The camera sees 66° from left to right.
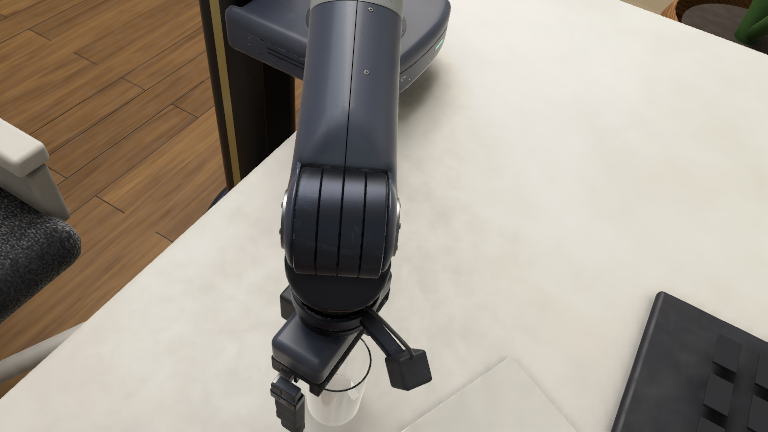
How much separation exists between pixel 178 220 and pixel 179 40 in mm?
919

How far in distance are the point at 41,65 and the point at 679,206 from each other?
214.6 cm

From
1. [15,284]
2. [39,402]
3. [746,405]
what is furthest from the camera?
[15,284]

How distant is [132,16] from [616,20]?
6.259ft

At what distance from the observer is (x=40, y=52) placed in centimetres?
217.2

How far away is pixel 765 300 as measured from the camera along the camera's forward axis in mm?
836

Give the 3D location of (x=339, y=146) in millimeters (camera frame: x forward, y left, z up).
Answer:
(381, 29, 45)

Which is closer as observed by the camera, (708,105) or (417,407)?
(417,407)

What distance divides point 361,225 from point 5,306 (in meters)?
0.834

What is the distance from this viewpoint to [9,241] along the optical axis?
0.969 m

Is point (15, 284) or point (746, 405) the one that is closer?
point (746, 405)

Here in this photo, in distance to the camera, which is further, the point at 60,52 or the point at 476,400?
the point at 60,52

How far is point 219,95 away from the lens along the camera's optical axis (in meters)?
1.146

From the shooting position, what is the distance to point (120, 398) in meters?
0.654

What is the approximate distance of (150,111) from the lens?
2.030 metres

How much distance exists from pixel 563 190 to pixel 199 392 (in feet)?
2.009

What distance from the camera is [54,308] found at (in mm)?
1520

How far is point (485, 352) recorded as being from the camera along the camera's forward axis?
737 mm

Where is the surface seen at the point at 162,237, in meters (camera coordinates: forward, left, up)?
(1.697, 0.639, -0.062)

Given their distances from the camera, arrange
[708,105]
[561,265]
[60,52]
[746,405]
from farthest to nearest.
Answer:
[60,52], [708,105], [561,265], [746,405]

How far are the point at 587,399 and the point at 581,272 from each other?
0.191 m

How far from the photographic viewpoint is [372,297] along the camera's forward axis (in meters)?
0.421

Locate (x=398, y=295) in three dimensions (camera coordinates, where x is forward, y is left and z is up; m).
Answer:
(0.778, -0.019, -0.105)
